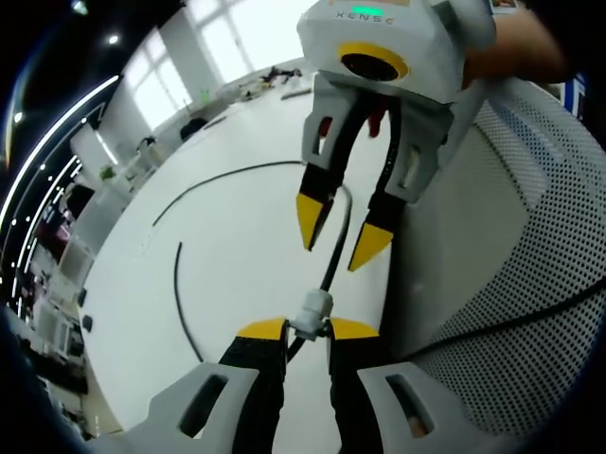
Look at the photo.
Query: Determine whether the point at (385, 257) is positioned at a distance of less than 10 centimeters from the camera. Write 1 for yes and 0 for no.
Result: 0
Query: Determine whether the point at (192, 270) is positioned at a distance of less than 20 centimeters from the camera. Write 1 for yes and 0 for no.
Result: 0
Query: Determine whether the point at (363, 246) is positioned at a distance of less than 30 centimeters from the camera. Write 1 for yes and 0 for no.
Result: 1
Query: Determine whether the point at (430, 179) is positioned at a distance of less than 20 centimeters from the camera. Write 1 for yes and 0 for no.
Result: 1
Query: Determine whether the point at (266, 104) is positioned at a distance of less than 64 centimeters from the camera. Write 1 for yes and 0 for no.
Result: 0
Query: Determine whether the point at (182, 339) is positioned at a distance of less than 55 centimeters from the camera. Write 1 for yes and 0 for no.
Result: 1
